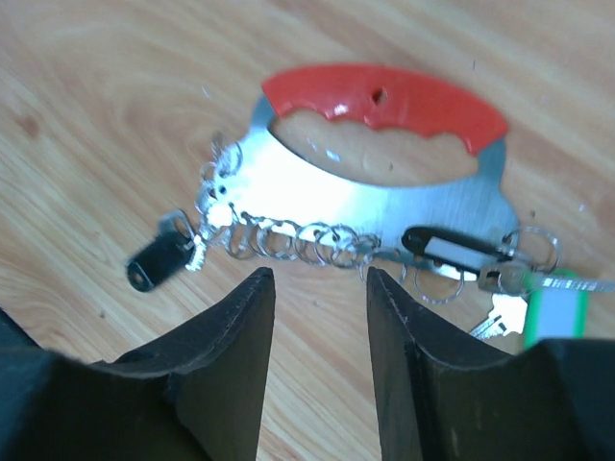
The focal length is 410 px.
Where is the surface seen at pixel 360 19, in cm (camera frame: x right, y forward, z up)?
(2.6, 19.8, 10.3)

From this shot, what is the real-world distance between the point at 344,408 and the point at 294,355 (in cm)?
3.7

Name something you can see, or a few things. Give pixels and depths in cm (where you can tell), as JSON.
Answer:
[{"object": "green tag", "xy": [555, 310], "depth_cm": 17.2}, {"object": "silver key", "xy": [497, 314], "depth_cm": 18.9}, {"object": "keyring", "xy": [371, 254]}]

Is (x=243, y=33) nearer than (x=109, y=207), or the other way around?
(x=243, y=33)

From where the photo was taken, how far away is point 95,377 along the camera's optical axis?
4.0cm

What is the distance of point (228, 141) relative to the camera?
8.79 inches

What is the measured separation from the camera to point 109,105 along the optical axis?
0.801 ft

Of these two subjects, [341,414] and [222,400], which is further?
[341,414]

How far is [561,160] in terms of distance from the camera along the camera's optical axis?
0.18 m

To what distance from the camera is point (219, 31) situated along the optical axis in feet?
0.72

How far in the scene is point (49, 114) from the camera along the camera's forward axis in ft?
0.84

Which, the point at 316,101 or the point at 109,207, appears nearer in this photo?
the point at 316,101

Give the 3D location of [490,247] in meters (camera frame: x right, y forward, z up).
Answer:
(0.084, 0.187, -0.008)

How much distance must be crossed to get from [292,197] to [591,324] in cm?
15.0

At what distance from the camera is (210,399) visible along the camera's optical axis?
6.6 centimetres

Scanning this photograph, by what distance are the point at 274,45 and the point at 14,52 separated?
175 millimetres

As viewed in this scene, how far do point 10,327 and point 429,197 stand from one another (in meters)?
0.28

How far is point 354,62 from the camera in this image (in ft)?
0.66
